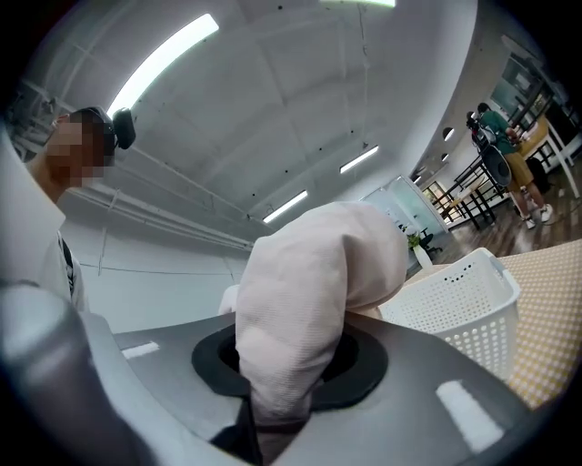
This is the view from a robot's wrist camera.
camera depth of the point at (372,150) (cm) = 261.0
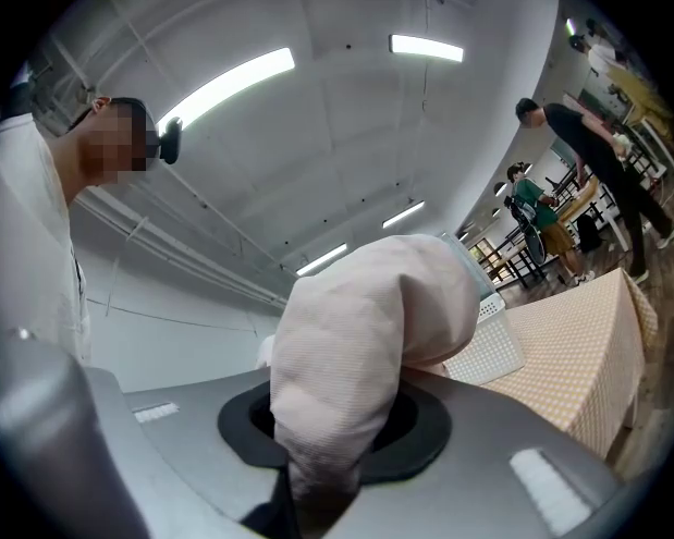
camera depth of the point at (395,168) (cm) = 331.0
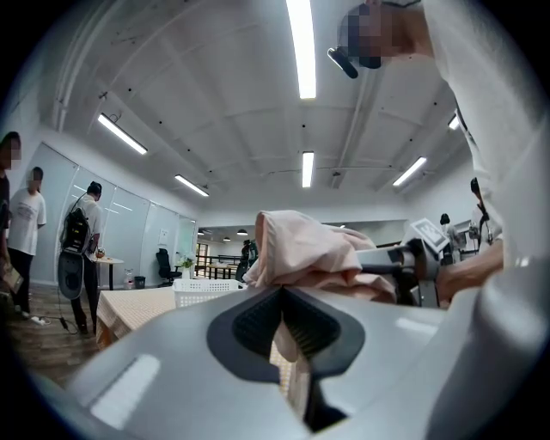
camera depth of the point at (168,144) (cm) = 224.8
